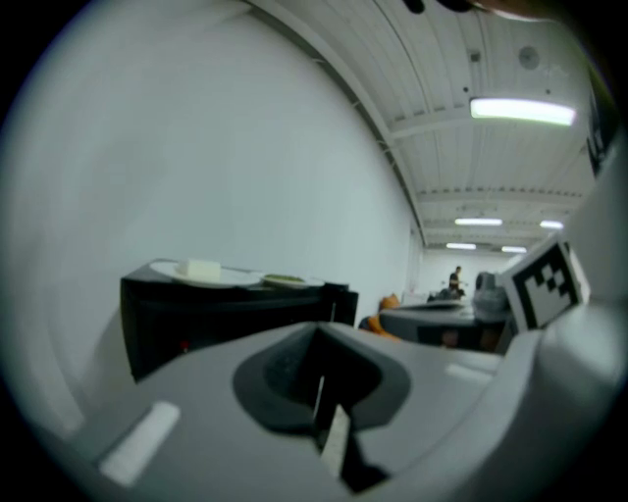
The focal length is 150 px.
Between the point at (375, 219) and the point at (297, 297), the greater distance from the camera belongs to the point at (375, 219).
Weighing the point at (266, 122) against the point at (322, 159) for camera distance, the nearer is the point at (266, 122).
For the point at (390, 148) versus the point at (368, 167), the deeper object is the point at (390, 148).
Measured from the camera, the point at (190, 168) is thirty-six centimetres away.
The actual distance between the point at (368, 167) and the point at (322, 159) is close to seventy-four centimetres.
